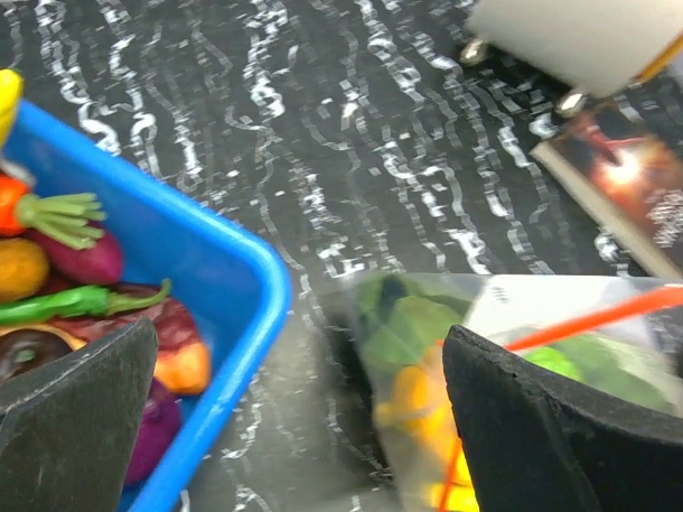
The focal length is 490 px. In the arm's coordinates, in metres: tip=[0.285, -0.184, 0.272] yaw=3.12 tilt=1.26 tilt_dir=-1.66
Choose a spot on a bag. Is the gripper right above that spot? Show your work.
Bag: pixel (597, 327)
Where the gripper would land: (243, 414)
Error right in the image ≈ 0.123 m
Error up in the image ≈ 0.013 m
Image right, in the arm's axes = (cos(yaw), sin(yaw)) = (cos(3.12), sin(3.12)) = (-1.000, 0.022)
Image up, in the arm's axes = (-sin(yaw), cos(yaw)) = (-0.022, -1.000)
Move = error right * image right + error up * image up = 0.123 * (-1.000, 0.022) + 0.013 * (-0.022, -1.000) = (-0.123, -0.010) m
Goal = tip + move = (0.285, -0.184) + (-0.123, -0.010) = (0.162, -0.194) m
Distance to move = sqrt((-0.123)^2 + (-0.010)^2) = 0.123 m
Lined up (within 0.02 m)? 0.123 >= 0.02, so no
